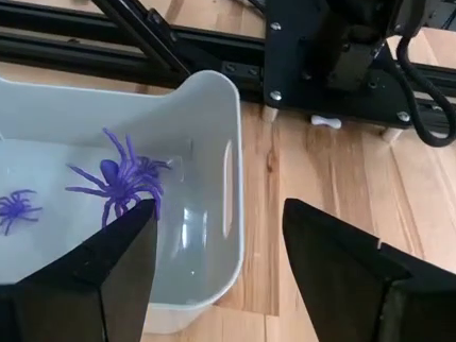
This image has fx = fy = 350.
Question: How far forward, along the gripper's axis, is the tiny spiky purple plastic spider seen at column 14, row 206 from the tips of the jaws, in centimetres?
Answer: 10.7 centimetres

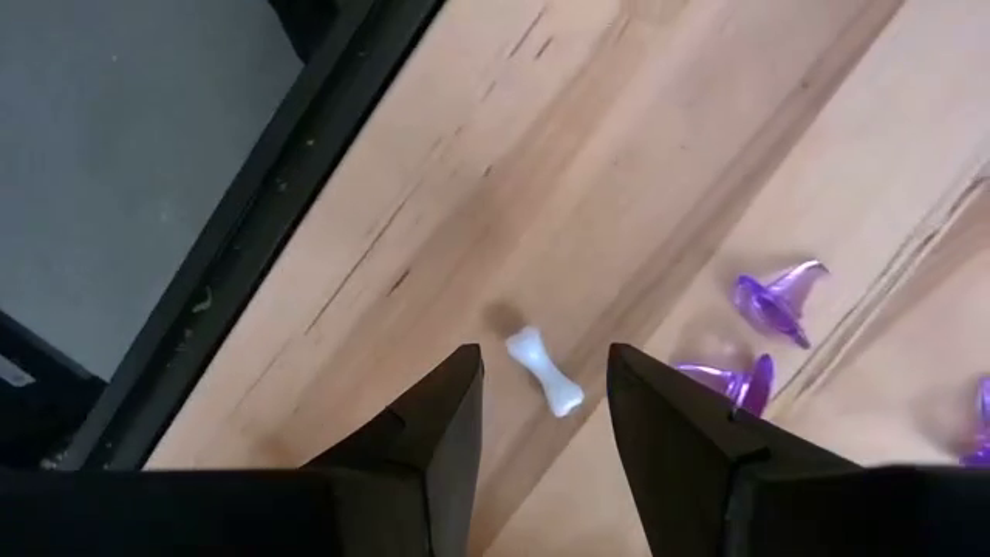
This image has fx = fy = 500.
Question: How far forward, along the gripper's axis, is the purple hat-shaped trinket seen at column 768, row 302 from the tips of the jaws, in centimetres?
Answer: 2.3 centimetres

